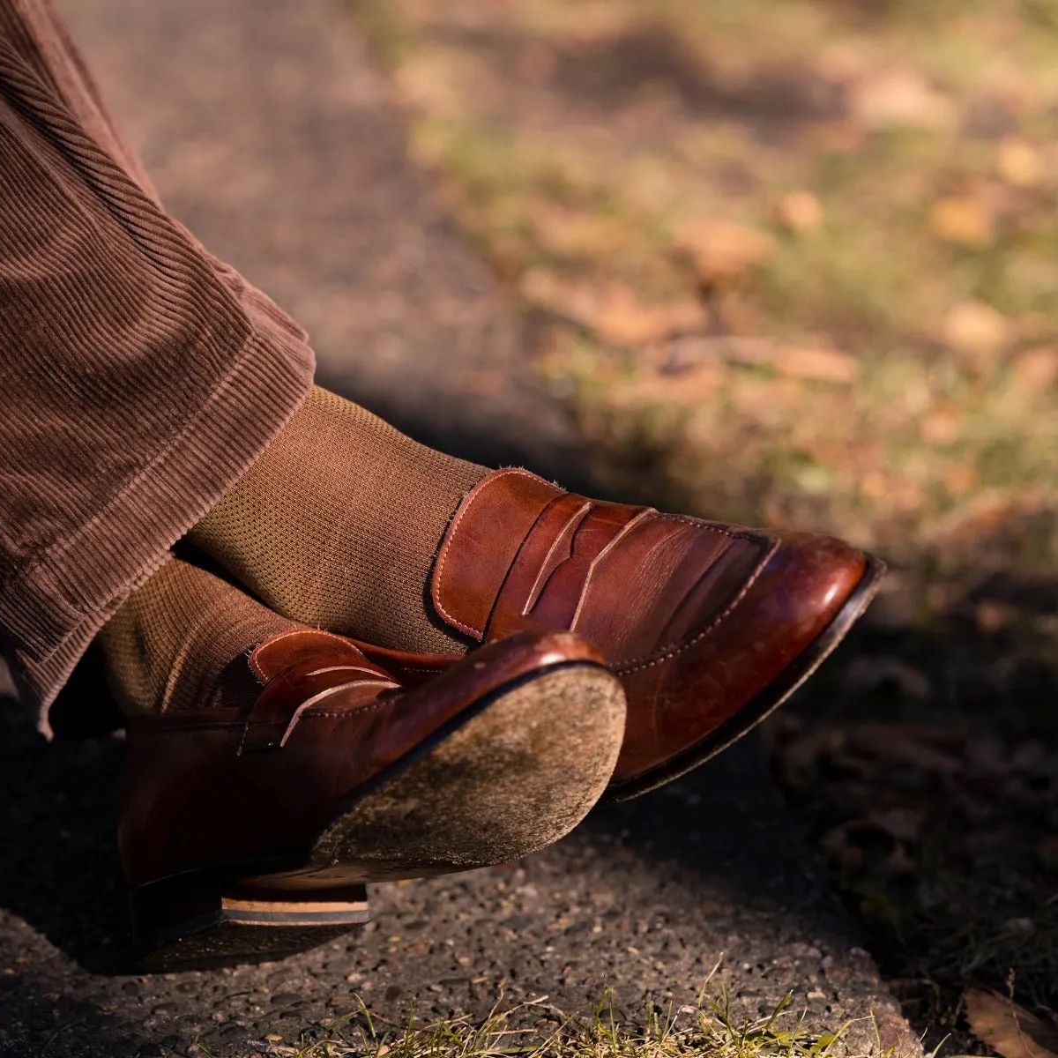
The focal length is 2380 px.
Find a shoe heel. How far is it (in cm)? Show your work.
Position in the image: (238, 923)
Endpoints: (133, 933), (368, 911)
Apparent size = sqrt((368 - 133)**2 + (933 - 911)**2) = 236 px
Physical size ~ 9.1 cm
Depth = focal length * physical size / apparent size = 2380 * 9.1 / 236 = 91.8 cm
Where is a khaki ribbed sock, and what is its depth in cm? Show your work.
Position in the image: (343, 527)
Endpoints: (244, 476), (460, 641)
Apparent size = sqrt((460 - 244)**2 + (641 - 476)**2) = 272 px
Physical size ~ 10.9 cm
Depth = focal length * physical size / apparent size = 2380 * 10.9 / 272 = 95.4 cm
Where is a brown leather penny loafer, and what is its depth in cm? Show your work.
Position in the image: (651, 607)
Endpoints: (436, 560), (831, 646)
Apparent size = sqrt((831 - 436)**2 + (646 - 560)**2) = 404 px
Physical size ~ 14.9 cm
Depth = focal length * physical size / apparent size = 2380 * 14.9 / 404 = 87.8 cm
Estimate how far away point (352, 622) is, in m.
0.966
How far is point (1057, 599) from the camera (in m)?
1.257
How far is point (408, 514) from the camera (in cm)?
95.2
